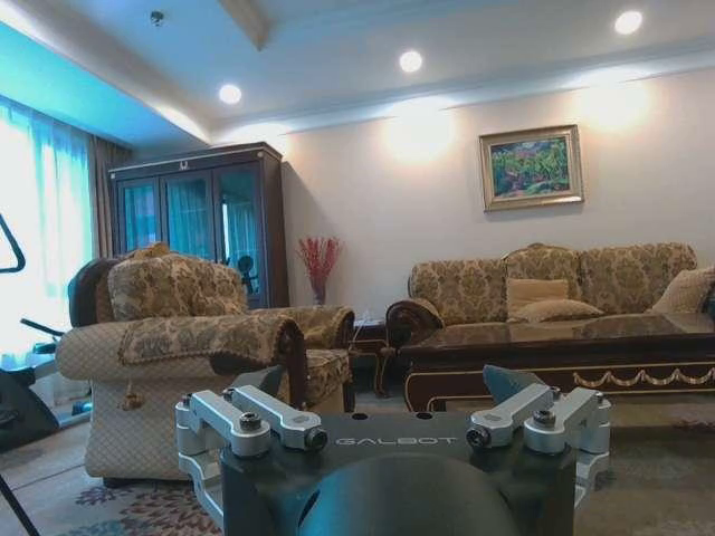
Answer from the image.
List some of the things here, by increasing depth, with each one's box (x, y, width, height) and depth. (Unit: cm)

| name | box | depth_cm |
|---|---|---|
| dark wooden coffee table | [399, 314, 316, 97] | 153.1 |
| beige floral sofa | [56, 248, 298, 232] | 163.7 |
| beige cushion | [107, 253, 140, 67] | 193.4 |
| black exercise bike | [0, 214, 39, 322] | 222.5 |
| beige cushion | [650, 266, 65, 48] | 275.0 |
| beige cushion | [513, 299, 90, 24] | 276.2 |
| wooden side table | [349, 319, 41, 79] | 306.1 |
| round ceiling light | [614, 11, 30, 24] | 313.1 |
| beige cushion | [579, 243, 118, 72] | 315.9 |
| beige cushion | [507, 278, 62, 39] | 326.5 |
| beige cushion | [408, 259, 99, 66] | 343.2 |
| beige floral sofa | [387, 242, 310, 108] | 344.1 |
| round ceiling light | [399, 50, 23, 24] | 344.2 |
| white sheer curtain | [0, 97, 93, 303] | 362.1 |
| framed painting | [479, 125, 105, 86] | 364.8 |
| round ceiling light | [219, 84, 23, 21] | 373.7 |
| dark wooden cabinet | [109, 143, 180, 165] | 383.8 |
| red dried flower | [297, 237, 45, 67] | 386.9 |
| brown curtain | [89, 136, 43, 122] | 412.8 |

